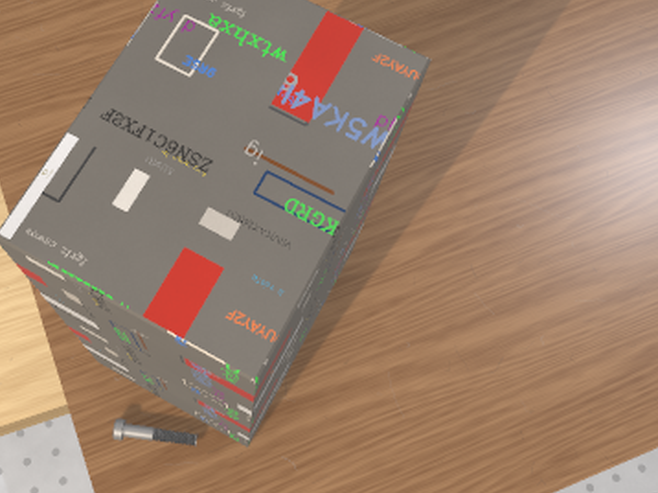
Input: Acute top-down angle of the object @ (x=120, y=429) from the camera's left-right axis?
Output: 6 degrees
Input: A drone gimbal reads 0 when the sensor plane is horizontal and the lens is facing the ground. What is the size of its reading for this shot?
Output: 18 degrees
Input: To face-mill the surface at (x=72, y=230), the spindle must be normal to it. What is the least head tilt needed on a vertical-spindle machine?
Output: 0 degrees
